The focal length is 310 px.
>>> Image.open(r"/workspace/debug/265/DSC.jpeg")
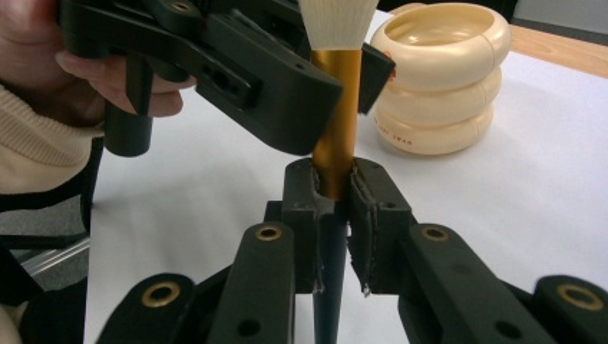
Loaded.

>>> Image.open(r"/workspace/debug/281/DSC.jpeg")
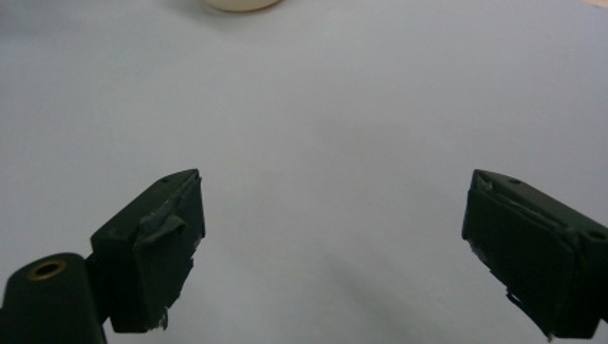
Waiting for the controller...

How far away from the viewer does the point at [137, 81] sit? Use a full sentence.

The distance from the camera to the point at [137, 81] is 0.249 meters.

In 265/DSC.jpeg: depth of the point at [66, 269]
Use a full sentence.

The point at [66, 269] sits 1.305 meters from the camera.

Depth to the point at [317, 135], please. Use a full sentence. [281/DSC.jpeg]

Seen from the camera, the point at [317, 135] lies at a depth of 0.207 meters.

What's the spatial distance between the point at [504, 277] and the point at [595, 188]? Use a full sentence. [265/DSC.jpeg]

A straight line from the point at [504, 277] to the point at [595, 188] would be 0.103 meters long.

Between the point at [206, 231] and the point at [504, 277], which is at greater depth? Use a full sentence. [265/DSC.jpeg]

For the point at [206, 231] versus the point at [504, 277], the deeper object is the point at [206, 231].

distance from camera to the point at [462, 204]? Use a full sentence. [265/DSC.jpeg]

The point at [462, 204] is at a depth of 0.235 meters.

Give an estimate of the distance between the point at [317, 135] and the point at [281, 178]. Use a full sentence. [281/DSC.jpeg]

The distance from the point at [317, 135] to the point at [281, 178] is 0.040 meters.

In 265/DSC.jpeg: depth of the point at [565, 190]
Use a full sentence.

The picture puts the point at [565, 190] at a depth of 0.225 meters.

